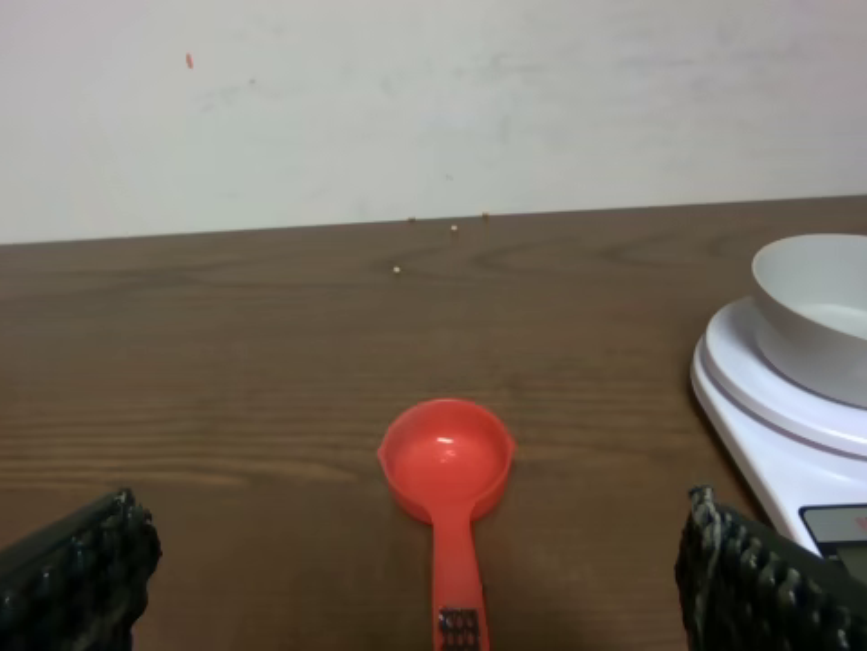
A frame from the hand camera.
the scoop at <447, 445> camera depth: 30.9 centimetres
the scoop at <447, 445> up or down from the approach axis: Down
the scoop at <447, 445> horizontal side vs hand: Right
